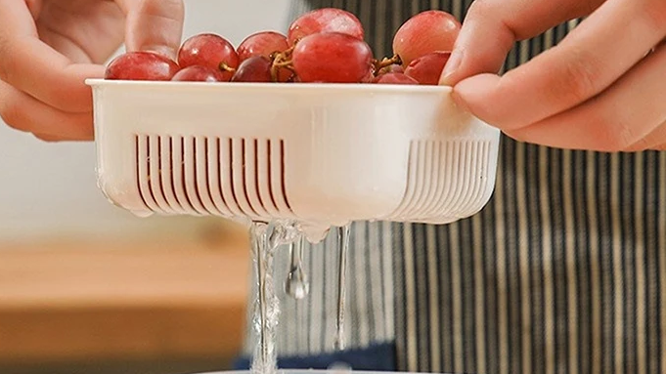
the grape bunch located at <304, 55> span (mm) ... 117
the red grape located at <332, 58> len (mm) ... 26
the white colander located at <291, 150> len (mm) ... 129
